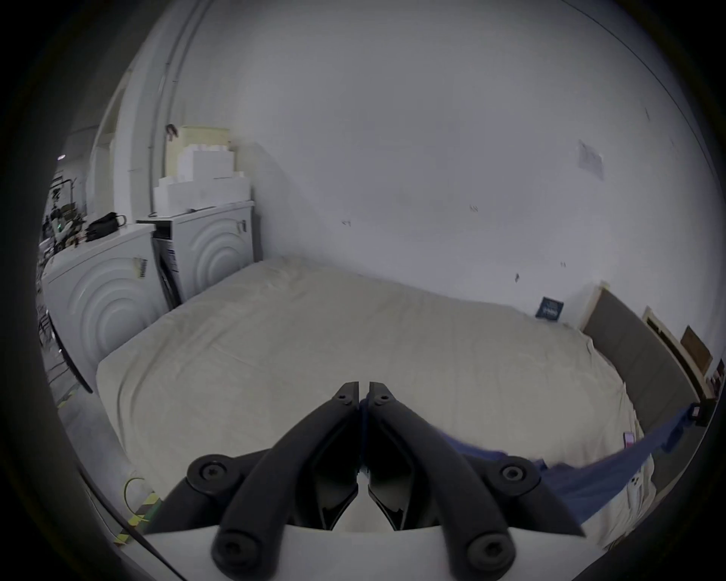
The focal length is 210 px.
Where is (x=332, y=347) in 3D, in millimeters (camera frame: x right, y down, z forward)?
(-97, 173, 637)

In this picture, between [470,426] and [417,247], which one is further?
[417,247]

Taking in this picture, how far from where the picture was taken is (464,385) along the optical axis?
54.5 centimetres

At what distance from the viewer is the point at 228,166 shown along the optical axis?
2.995ft

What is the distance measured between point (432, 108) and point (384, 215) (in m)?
0.630

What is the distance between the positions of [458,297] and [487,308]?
0.587 feet

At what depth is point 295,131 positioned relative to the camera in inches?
39.38

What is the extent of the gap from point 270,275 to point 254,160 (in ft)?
2.795

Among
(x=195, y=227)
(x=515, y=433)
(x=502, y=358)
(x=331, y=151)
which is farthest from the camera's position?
(x=331, y=151)

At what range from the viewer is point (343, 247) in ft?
3.987

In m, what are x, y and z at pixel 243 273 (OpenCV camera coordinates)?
(-0.619, -0.090, 0.992)

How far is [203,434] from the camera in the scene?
0.312 metres

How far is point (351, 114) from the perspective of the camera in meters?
0.884

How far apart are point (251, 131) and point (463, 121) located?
1.315 meters

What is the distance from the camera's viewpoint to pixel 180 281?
0.772m

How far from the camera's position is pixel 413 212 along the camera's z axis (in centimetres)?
102.3

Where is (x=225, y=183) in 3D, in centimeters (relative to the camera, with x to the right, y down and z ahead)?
(-76.9, -59.8, 93.3)

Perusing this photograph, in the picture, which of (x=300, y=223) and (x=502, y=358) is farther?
(x=300, y=223)

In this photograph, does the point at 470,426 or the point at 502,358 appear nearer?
the point at 470,426

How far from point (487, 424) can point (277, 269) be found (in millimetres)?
1111

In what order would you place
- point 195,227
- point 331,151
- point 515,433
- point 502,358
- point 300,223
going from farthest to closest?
point 300,223 → point 331,151 → point 195,227 → point 502,358 → point 515,433

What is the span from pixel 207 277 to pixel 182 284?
16.6 centimetres

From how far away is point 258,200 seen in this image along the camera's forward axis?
1.260 m
